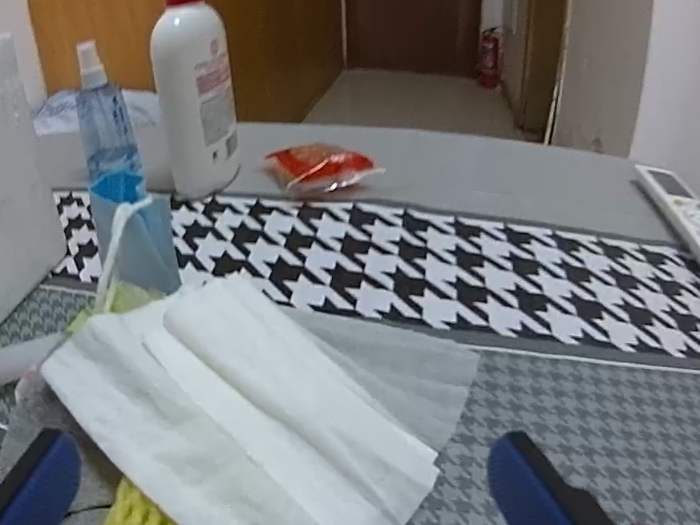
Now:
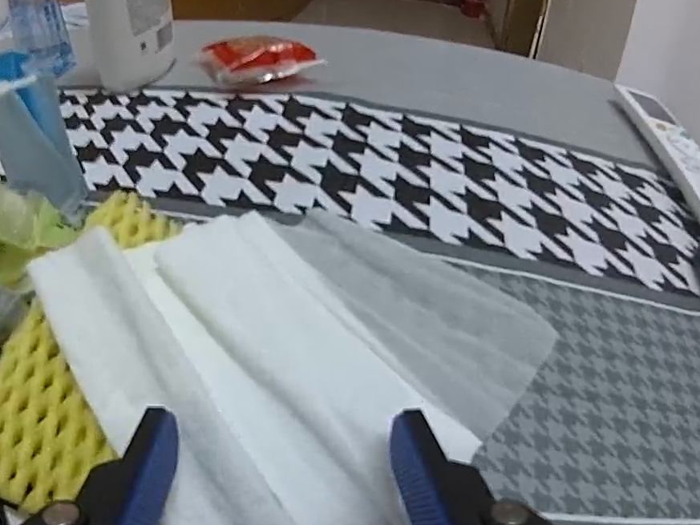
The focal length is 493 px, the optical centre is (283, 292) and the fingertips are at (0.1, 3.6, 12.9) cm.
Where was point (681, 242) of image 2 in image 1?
out of view
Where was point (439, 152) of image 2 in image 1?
[489, 252]
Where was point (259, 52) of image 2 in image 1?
[323, 163]
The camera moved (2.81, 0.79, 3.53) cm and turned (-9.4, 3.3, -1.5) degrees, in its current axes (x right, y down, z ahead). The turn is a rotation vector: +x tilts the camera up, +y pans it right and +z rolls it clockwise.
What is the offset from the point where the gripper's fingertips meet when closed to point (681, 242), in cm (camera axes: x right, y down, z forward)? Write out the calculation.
Match in image 1: out of view, so can't triangulate
Depth by eye ≈ 20.7 cm
Right of the camera ≈ 22.2 cm
Down from the camera ≈ -2.8 cm
From the fingertips = (right, down, depth) − fingertips = (22.2, -2.8, 20.7) − (0.1, 3.6, 12.9) = (22.1, -6.4, 7.8) cm
Between the fingers? no
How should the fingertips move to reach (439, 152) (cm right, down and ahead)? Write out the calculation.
Match in image 1: (489, 252)
Lens distortion: too large to triangulate
Depth by eye ≈ 25.6 cm
Right of the camera ≈ 8.7 cm
Down from the camera ≈ -7.7 cm
From the fingertips = (right, down, depth) − fingertips = (8.7, -7.7, 25.6) − (0.1, 3.6, 12.9) = (8.6, -11.3, 12.7) cm
Between the fingers? no
